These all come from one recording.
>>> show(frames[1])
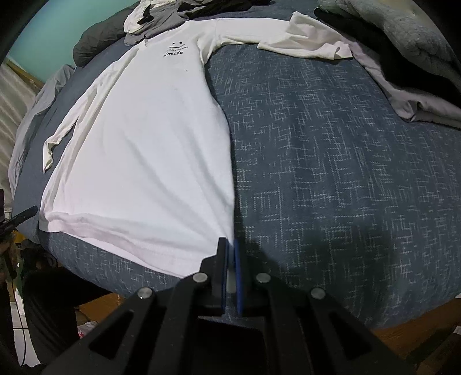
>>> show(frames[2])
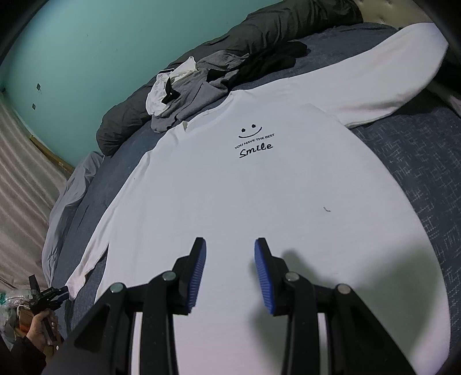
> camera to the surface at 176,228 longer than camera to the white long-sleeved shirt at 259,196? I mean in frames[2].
Yes.
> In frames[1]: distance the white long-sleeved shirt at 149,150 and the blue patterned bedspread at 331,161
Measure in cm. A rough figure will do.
Around 19 cm.
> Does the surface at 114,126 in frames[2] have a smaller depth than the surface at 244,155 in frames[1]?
No.
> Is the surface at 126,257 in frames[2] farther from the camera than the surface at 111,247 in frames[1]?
Yes.
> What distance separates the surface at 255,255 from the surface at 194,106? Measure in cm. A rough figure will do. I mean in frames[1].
Around 18 cm.
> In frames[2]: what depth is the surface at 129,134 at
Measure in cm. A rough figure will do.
Around 89 cm.
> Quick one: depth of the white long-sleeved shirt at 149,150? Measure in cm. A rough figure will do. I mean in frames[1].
Around 19 cm.
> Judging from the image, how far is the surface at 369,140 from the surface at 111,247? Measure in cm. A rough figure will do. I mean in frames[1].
Around 30 cm.
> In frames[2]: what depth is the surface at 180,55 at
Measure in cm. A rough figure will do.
Around 80 cm.
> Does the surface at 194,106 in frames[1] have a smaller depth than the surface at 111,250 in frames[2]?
Yes.
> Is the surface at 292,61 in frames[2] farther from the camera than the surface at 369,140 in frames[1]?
Yes.
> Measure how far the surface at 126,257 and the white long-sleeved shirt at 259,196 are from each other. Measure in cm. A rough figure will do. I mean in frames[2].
Around 25 cm.
